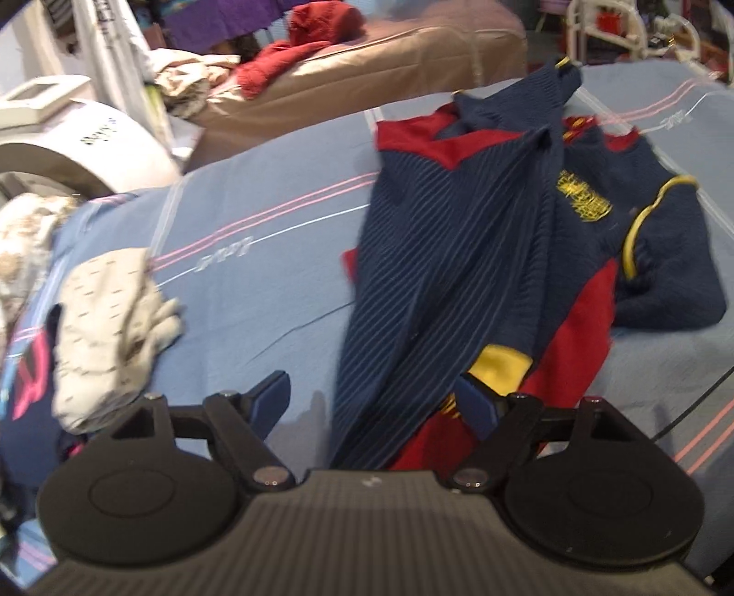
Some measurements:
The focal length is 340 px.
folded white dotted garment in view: yes
